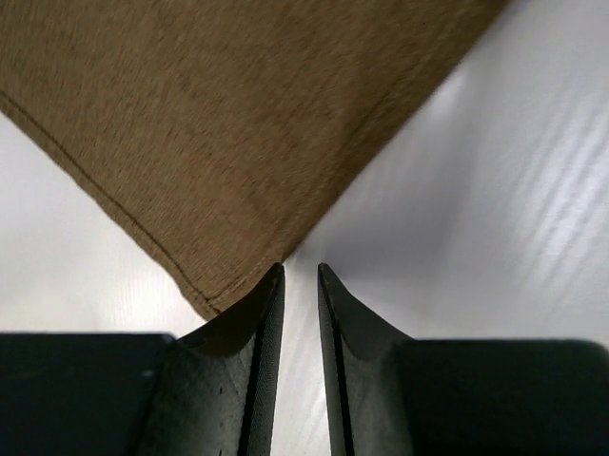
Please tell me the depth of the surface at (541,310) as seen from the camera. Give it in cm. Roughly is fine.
The surface at (541,310) is at a depth of 12 cm.
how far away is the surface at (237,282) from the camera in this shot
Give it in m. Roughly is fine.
The camera is separated from the surface at (237,282) by 0.17 m.
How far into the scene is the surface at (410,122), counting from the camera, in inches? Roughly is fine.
Measured from the camera, the surface at (410,122) is 5 in away.
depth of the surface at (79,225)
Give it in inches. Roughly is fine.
In camera coordinates, the surface at (79,225) has a depth of 8 in.
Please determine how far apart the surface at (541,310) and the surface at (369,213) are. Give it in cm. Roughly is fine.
The distance of the surface at (541,310) from the surface at (369,213) is about 6 cm.
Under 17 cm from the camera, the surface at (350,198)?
yes
